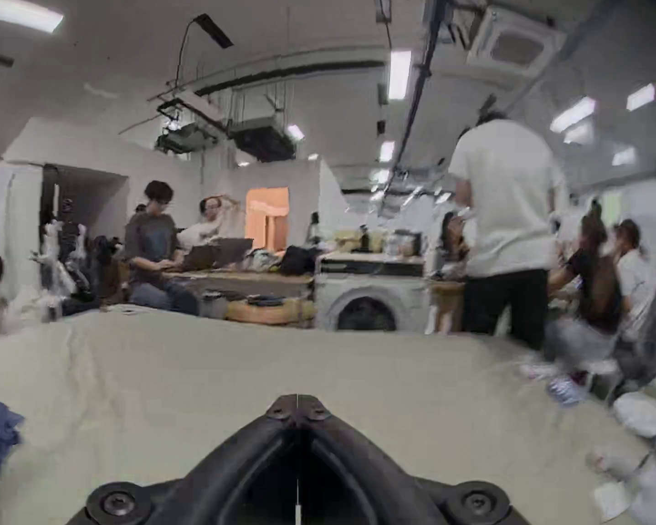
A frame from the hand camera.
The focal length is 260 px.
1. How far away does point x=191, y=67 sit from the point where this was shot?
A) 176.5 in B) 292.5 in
A
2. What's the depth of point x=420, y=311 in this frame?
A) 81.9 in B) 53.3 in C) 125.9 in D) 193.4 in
B
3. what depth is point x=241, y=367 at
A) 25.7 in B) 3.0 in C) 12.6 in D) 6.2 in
A
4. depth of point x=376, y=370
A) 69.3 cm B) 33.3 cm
A
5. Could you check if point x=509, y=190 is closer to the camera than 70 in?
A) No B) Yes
B
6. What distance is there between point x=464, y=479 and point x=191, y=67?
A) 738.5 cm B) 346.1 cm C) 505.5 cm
A
